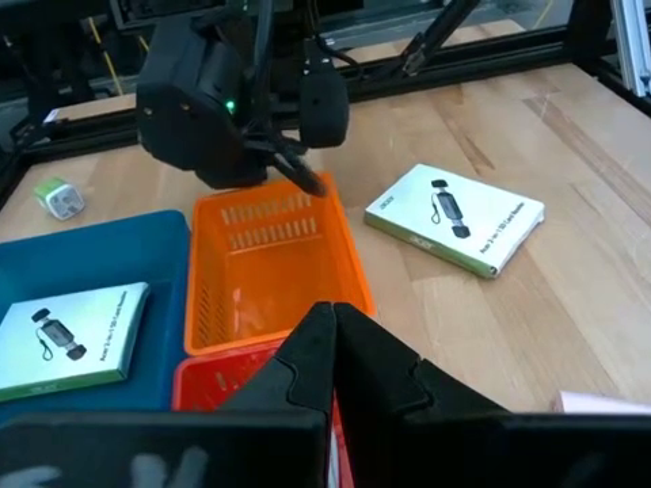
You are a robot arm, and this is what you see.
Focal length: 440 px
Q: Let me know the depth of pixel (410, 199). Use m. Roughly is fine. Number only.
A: 0.38
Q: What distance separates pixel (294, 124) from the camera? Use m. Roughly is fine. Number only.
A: 0.39
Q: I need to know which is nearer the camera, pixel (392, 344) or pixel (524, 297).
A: pixel (392, 344)
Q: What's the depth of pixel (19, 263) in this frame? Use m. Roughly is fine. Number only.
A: 0.33
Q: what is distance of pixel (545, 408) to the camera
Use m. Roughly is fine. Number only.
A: 0.26
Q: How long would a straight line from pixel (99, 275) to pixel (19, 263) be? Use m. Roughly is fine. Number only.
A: 0.06
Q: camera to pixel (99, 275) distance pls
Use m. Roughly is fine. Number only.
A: 0.35
